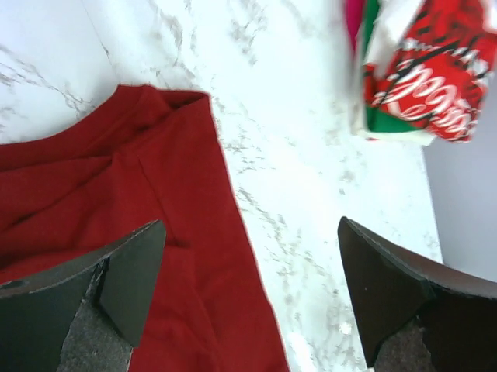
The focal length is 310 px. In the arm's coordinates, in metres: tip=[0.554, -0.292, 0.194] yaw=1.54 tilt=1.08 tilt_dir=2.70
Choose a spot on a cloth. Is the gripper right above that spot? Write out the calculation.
Cloth: pixel (140, 162)
Going straight down, the gripper lands at: (146, 216)
Offset right in the picture ≈ -0.011 m
Offset up in the picture ≈ 0.049 m
Picture right, in the arm's axes = (cos(yaw), sin(yaw)) = (cos(1.54), sin(1.54)) = (0.031, 1.000)
Picture up, in the arm's axes = (-sin(yaw), cos(yaw)) = (-1.000, 0.031)
Move = offset right × picture right + offset up × picture up = -0.011 × (0.031, 1.000) + 0.049 × (-1.000, 0.031) = (-0.049, -0.009) m
Target = tip + move = (0.554, -0.292) + (-0.049, -0.009) = (0.505, -0.301) m
Distance to move = √((-0.049)² + (-0.009)²) = 0.050 m
Lined up (within 0.02 m)? 0.050 ≥ 0.02, so no
